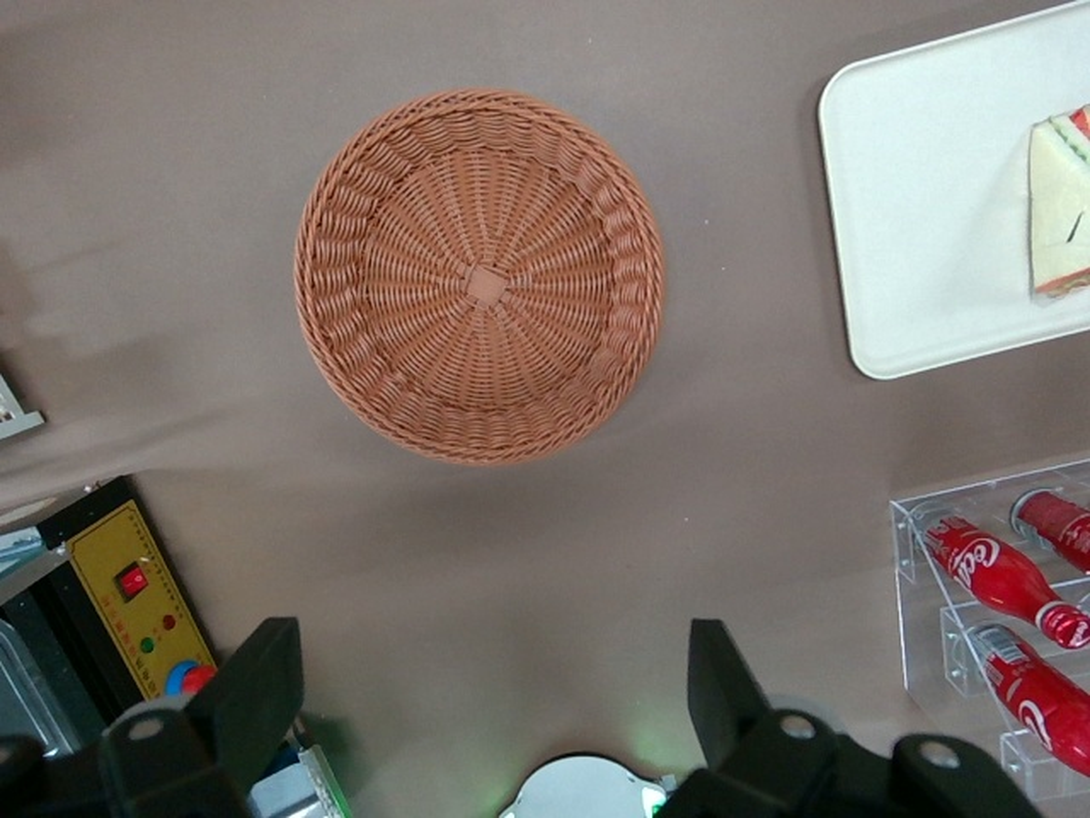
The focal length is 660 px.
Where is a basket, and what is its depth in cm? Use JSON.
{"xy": [481, 276], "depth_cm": 55.8}
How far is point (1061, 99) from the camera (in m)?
0.538
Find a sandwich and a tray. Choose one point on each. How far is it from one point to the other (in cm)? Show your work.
Sandwich: at (1060, 205), depth ≈ 52.6 cm
Tray: at (920, 224), depth ≈ 56.3 cm
Offset across the image ≈ 9.1 cm
Depth offset = 56.3 - 52.6 = 3.7 cm
Distance = √(offset across the image² + depth offset²) = √(9.1² + 3.7²) = 9.8 cm
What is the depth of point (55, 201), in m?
0.555
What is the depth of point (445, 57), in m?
0.527
